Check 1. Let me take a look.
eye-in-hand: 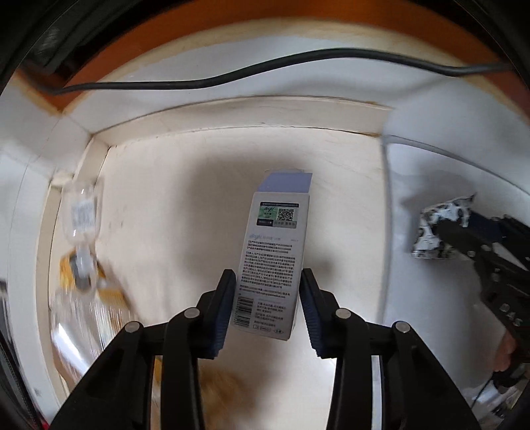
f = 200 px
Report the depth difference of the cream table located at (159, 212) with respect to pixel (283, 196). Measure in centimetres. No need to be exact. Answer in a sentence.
The cream table located at (159, 212) is 8 centimetres farther back.

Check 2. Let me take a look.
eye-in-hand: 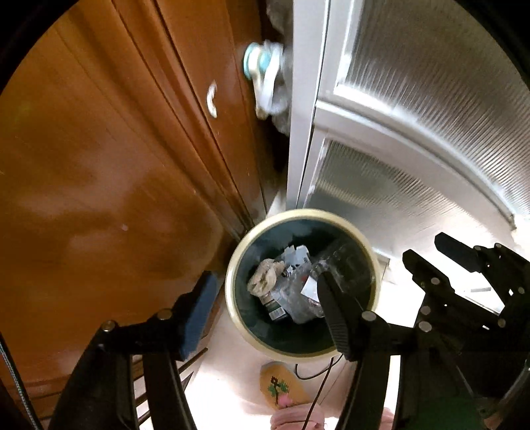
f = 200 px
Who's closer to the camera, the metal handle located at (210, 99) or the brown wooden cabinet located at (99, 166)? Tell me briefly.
The brown wooden cabinet, by the look of it.

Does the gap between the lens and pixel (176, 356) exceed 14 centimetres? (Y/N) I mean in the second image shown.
N

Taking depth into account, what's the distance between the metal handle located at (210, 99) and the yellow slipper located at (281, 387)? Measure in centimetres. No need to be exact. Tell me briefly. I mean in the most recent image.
Roughly 58 centimetres.

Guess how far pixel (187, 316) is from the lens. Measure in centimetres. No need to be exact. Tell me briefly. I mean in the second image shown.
About 8 centimetres.

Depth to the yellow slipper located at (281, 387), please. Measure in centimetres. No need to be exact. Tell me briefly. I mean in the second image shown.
Approximately 39 centimetres.

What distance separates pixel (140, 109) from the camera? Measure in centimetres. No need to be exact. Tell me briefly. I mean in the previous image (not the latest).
Estimated at 16 centimetres.

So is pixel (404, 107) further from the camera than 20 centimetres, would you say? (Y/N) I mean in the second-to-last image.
N

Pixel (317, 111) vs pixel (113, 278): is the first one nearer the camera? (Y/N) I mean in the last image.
N

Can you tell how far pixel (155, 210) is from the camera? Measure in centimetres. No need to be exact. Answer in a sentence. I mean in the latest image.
It's roughly 10 centimetres from the lens.

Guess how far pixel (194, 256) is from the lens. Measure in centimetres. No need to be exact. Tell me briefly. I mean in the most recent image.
Depth: 16 centimetres.

